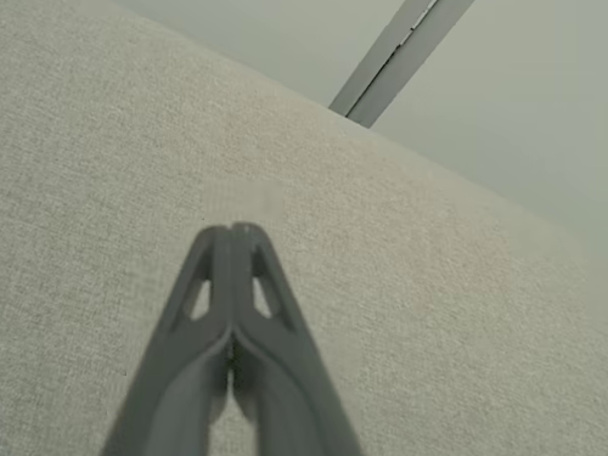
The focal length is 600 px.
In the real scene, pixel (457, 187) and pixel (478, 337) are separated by 20.3 cm, point to point.
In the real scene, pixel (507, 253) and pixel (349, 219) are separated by 16.4 cm, point to point.
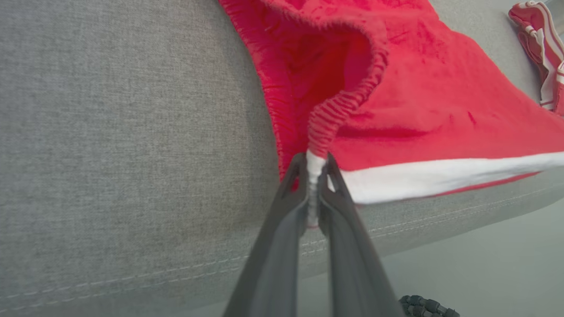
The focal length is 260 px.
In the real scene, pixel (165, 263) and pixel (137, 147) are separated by 6.1 cm, point to point.
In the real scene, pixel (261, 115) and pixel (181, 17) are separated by 7.4 cm, point to point.
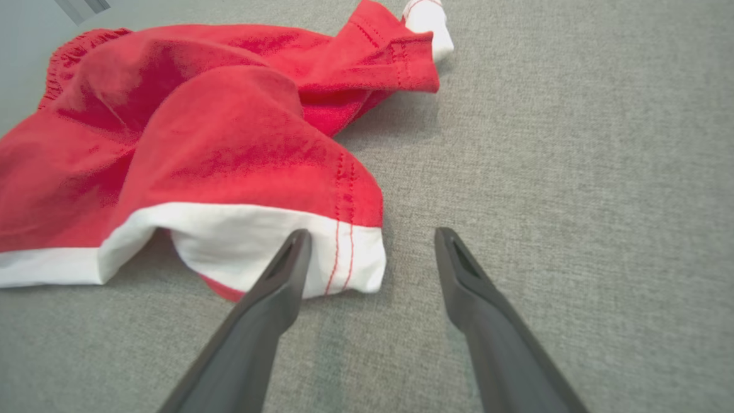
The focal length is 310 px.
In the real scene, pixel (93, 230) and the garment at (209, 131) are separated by 10.5 cm, point to point.
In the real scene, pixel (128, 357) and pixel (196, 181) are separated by 10.0 cm, point to point.
